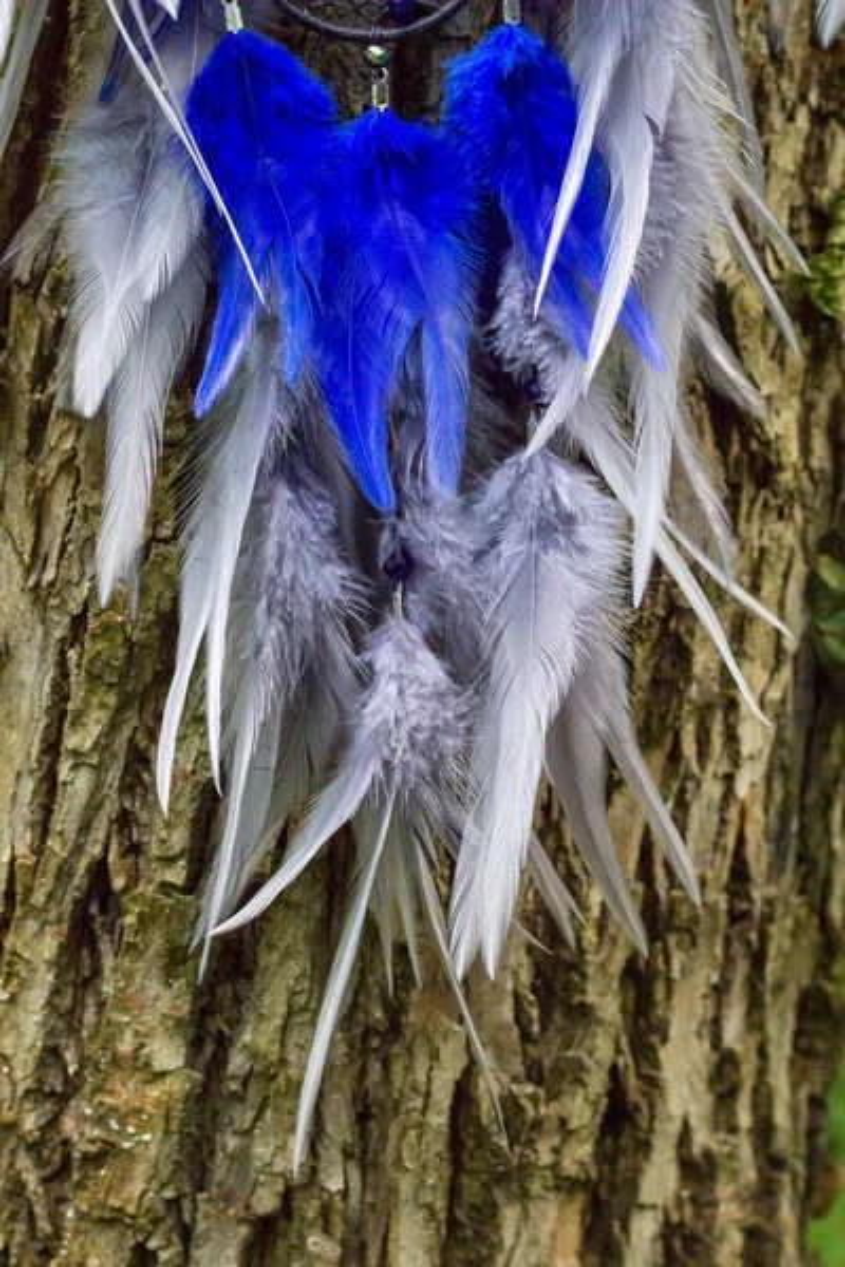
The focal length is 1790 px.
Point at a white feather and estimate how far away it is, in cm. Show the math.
Location: (524, 672)
Opposite edges: (461, 972), (562, 465)
Span in pixels = sqrt((562 - 461)**2 + (972 - 465)**2) = 517 px
Physical span ~ 13.0 cm
Distance = focal length * physical span / span in pixels = 1790 * 13.0 / 517 = 45.0 cm
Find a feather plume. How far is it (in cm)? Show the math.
Location: (381, 816)
Opposite edges: (296, 1166), (419, 634)
Span in pixels = sqrt((419 - 296)**2 + (1166 - 634)**2) = 546 px
Physical span ~ 13.9 cm
Distance = focal length * physical span / span in pixels = 1790 * 13.9 / 546 = 45.6 cm
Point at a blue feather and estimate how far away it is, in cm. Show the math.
Location: (396, 296)
Opposite edges: (387, 110), (391, 507)
Span in pixels = sqrt((391 - 387)**2 + (507 - 110)**2) = 397 px
Physical span ~ 9.8 cm
Distance = focal length * physical span / span in pixels = 1790 * 9.8 / 397 = 44.2 cm
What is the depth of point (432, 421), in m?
0.443
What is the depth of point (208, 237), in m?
0.449
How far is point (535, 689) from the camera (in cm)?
44.6
